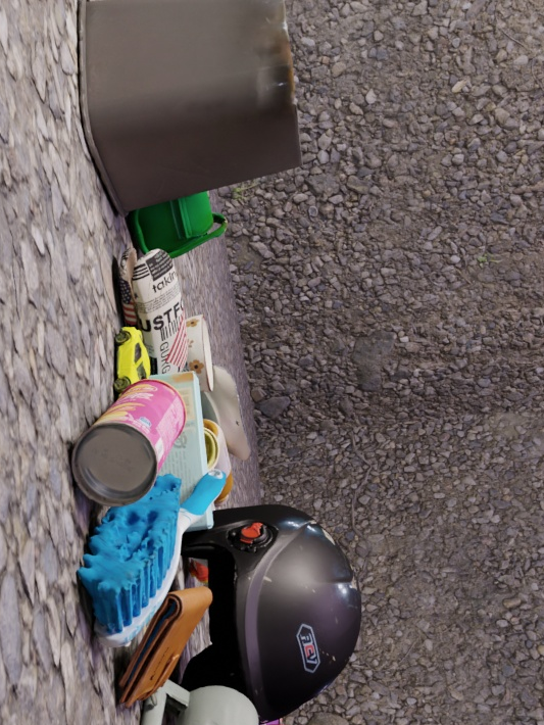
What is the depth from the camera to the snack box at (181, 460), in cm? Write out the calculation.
Edges: (176, 372), (191, 530)
Physical span parallel to the image plane: about 17.4 cm
Span in pixels = sqrt((191 - 176)^2 + (530 - 372)^2) = 159 px
Focal length: about 940 px
Distance from the camera = focal length * physical span / span in pixels = 940 * 17.4 / 159 = 102.9 cm
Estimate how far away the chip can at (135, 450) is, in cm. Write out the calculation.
Edges: (180, 395), (84, 494)
Physical span parallel to the image plane: about 12.2 cm
Span in pixels = sqrt((180 - 84)^2 + (494 - 395)^2) = 138 px
Distance from the camera = focal length * physical span / span in pixels = 940 * 12.2 / 138 = 83.1 cm
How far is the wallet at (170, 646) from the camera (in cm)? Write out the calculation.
Edges: (195, 587), (128, 706)
Physical span parallel to the image plane: about 12.5 cm
Span in pixels = sqrt((195 - 128)^2 + (706 - 587)^2) = 137 px
Distance from the camera = focal length * physical span / span in pixels = 940 * 12.5 / 137 = 85.8 cm
